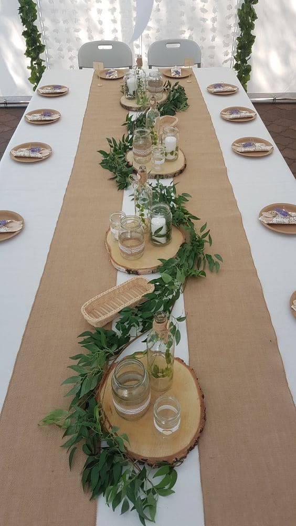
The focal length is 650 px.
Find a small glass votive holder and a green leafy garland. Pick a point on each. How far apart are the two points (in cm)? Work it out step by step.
Small glass votive holder: at (167, 416), depth ≈ 186.4 cm
Green leafy garland: at (107, 349), depth ≈ 201.1 cm
Difference in the image plane ≈ 24.9 cm
Depth difference = 201.1 - 186.4 = 14.7 cm
Total distance = sqrt(difference in the image plane^2 + depth difference^2) = sqrt(24.9^2 + 14.7^2) = 28.9 cm
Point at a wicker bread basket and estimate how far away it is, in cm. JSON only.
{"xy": [115, 301], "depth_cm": 223.1}
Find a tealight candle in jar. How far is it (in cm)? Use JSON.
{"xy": [160, 224], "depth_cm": 243.0}
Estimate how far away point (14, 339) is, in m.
2.166
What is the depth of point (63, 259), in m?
2.488
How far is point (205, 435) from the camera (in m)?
1.873
